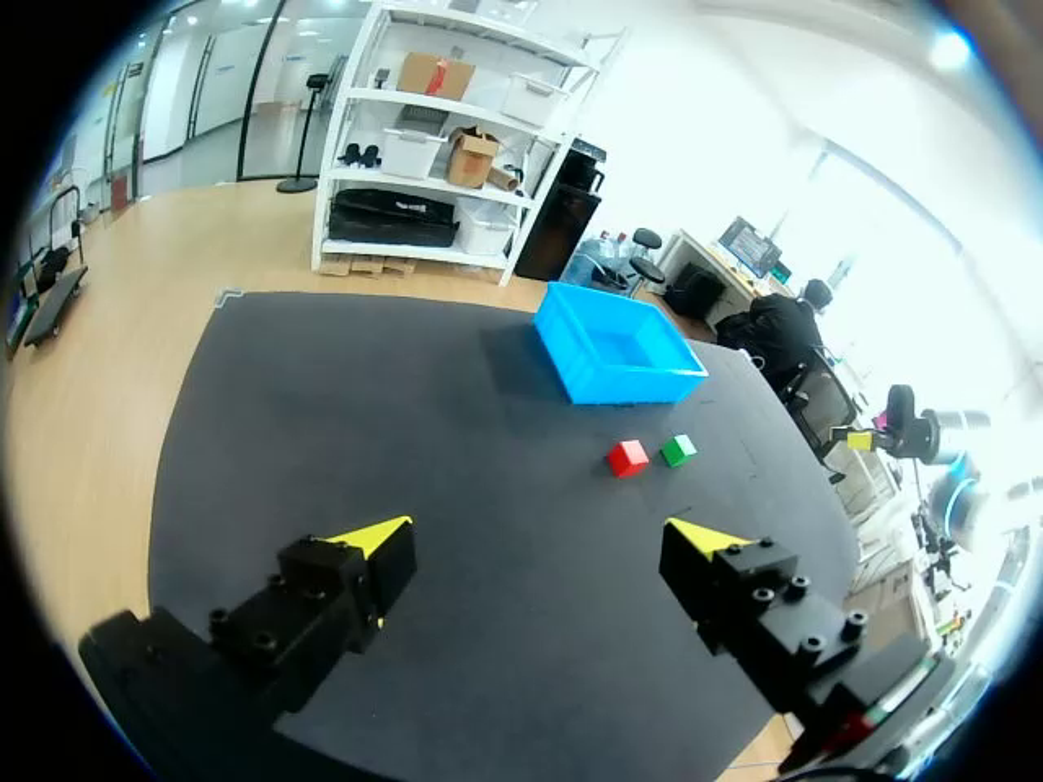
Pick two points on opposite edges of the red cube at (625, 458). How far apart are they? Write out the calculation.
Actual size ~ 4.4 cm
Edge pixels: (609, 467), (644, 449)
Size in the image = sqrt((644 - 609)**2 + (467 - 449)**2) = 39 px
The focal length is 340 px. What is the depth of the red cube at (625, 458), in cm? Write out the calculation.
Depth = focal length * actual size / size in the image = 340 * 4.4 / 39 = 38.4 cm
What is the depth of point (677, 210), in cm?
234.8
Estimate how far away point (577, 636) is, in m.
0.227
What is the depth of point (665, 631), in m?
0.255
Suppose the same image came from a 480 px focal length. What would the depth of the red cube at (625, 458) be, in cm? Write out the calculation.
Depth = focal length * actual size / size in the image = 480 * 4.4 / 39 = 54.2 cm
